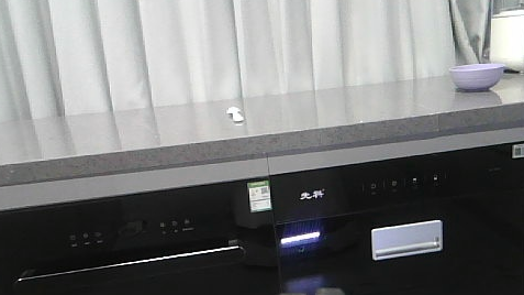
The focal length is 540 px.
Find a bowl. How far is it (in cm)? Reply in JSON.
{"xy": [478, 76], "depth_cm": 136.7}
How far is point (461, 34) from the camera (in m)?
1.726
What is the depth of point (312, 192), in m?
1.146
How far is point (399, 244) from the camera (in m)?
1.219
